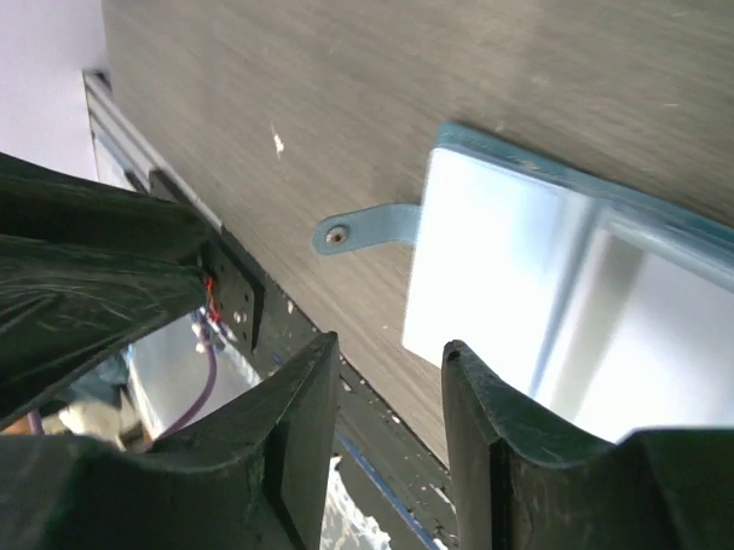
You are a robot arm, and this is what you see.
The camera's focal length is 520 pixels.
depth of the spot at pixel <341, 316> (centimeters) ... 31.7
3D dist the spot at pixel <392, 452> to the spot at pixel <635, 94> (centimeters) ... 23.8
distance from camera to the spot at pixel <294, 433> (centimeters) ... 8.6
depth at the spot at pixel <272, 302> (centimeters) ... 38.8
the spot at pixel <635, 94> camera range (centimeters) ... 15.0
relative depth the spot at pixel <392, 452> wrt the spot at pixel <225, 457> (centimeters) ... 24.8
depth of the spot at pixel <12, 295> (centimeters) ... 13.5
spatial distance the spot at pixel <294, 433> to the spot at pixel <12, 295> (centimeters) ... 9.3
